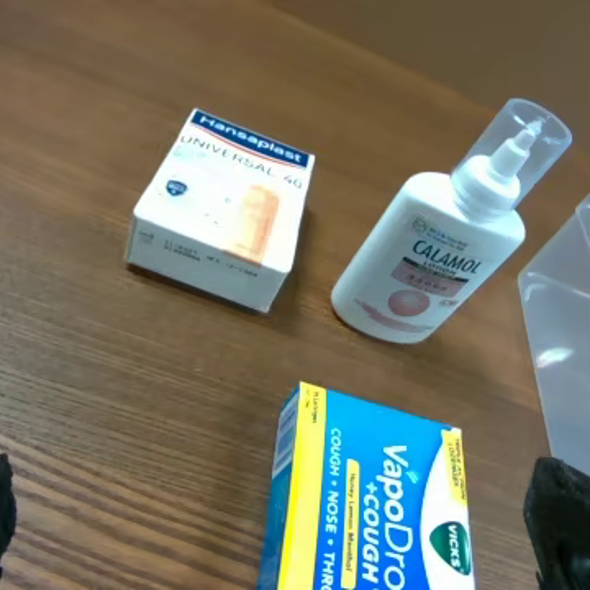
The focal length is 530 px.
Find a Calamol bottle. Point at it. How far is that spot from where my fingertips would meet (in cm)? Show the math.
Where the fingertips would meet: at (267, 484), depth ≈ 9.5 cm
Calamol bottle: at (436, 246), depth ≈ 24.4 cm
Forward = object depth - fingertip depth = 24.4 - 9.5 = 14.9 cm
Right of the fingertips ≈ 7.6 cm
Down from the fingertips ≈ -5.7 cm
Distance = √(forward² + right² + down²) = √(14.9² + 7.6² + (-5.7)²) = 17.7 cm
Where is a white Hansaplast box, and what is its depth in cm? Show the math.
Position in the image: (220, 208)
Opposite edges: (150, 182), (297, 235)
Apparent size = √((297 - 150)² + (235 - 182)²) = 156 px
Actual size ≈ 7.8 cm
Depth = focal length × actual size / apparent size = 530 × 7.8 / 156 = 26.5 cm
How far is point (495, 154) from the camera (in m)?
0.22
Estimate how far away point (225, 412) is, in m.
0.24
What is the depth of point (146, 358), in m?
0.25
